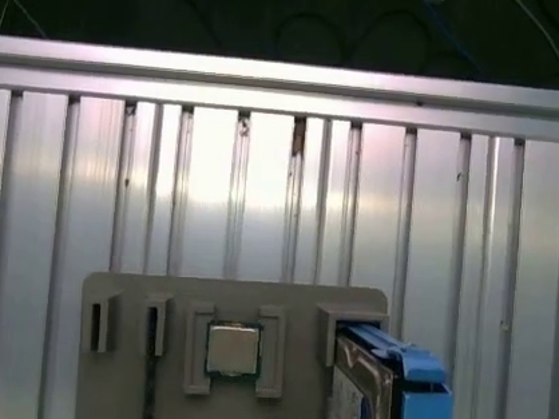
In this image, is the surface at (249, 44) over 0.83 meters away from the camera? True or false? True
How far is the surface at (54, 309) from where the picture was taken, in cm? 35.6 centimeters
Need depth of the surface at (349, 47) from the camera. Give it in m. 1.264 meters
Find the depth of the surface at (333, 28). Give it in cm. 126.4 centimeters
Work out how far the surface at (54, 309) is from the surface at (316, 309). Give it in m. 0.181 meters
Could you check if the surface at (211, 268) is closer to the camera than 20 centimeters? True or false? False
